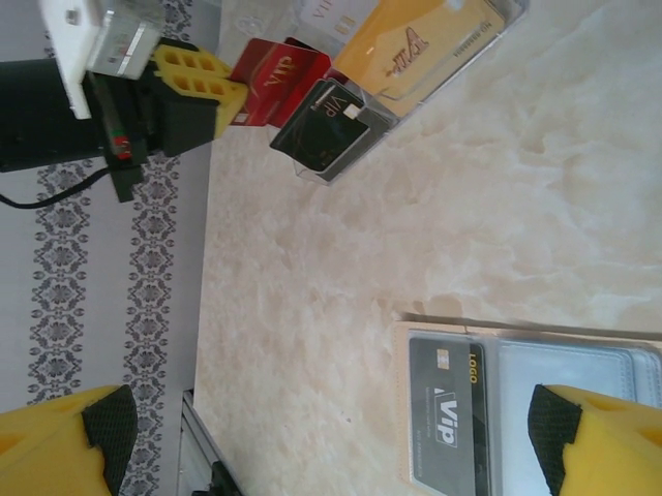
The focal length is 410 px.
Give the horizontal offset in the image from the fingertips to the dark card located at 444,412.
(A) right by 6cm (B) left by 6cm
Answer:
(A)
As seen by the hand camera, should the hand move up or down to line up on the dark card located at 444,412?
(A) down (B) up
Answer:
(A)
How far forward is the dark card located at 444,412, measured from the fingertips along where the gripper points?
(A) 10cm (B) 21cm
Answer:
(A)
